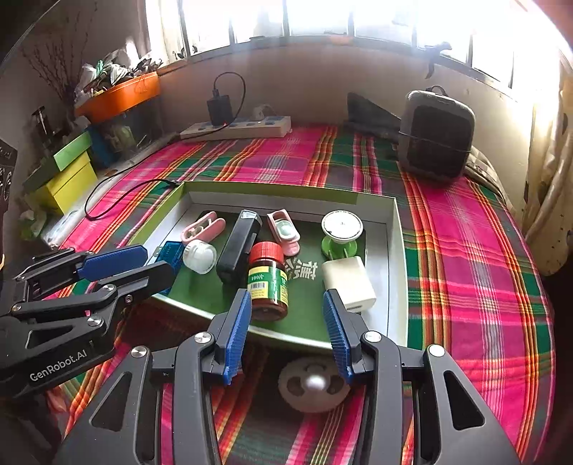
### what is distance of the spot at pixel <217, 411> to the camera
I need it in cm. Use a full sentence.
From the viewpoint of this photo, the spot at pixel <217, 411> is 11.3 centimeters away.

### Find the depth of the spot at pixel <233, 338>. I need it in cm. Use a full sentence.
Seen from the camera, the spot at pixel <233, 338> lies at a depth of 8.0 centimeters.

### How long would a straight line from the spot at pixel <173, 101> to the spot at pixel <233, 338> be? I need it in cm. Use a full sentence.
The vector from the spot at pixel <173, 101> to the spot at pixel <233, 338> has a length of 67.6 centimeters.

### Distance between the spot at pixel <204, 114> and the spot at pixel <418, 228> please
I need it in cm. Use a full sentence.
Going straight from the spot at pixel <204, 114> to the spot at pixel <418, 228> covers 57.9 centimeters.

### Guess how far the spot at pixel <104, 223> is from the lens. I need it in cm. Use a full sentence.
The distance between the camera and the spot at pixel <104, 223> comes out to 27.3 centimeters.

